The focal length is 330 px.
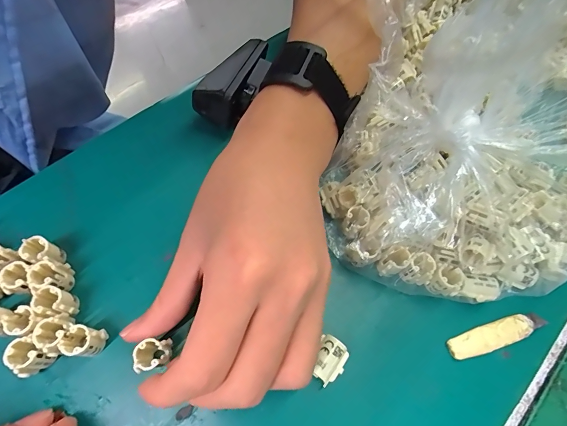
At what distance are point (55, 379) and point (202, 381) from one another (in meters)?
0.10

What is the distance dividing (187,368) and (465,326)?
15.8cm

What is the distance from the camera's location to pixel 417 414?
7.15 inches

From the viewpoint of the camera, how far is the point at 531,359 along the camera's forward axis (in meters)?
0.19

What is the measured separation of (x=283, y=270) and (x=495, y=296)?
0.14 metres

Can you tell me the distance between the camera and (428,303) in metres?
0.20

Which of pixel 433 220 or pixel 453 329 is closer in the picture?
pixel 433 220

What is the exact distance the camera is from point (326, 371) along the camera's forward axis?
0.17m

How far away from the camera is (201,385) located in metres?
0.13

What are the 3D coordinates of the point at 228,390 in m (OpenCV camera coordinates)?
(-0.023, 0.073, 0.138)

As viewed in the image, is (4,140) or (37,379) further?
(4,140)

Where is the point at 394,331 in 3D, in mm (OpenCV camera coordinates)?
(66, 70, 198)

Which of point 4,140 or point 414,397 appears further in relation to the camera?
point 4,140

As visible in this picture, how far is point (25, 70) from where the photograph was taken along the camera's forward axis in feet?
0.75

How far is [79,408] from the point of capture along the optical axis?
0.567 feet

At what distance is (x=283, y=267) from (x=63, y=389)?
0.458 ft

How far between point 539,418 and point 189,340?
19.1 cm

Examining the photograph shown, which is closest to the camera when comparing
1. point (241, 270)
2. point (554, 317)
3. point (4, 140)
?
point (241, 270)

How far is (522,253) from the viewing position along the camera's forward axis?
19.0 centimetres

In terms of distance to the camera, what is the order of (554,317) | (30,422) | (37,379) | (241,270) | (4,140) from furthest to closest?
(4,140)
(554,317)
(37,379)
(30,422)
(241,270)

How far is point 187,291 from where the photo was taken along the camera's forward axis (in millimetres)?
175

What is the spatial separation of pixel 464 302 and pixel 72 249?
239mm

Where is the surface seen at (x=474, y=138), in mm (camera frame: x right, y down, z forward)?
(94, -37, 166)
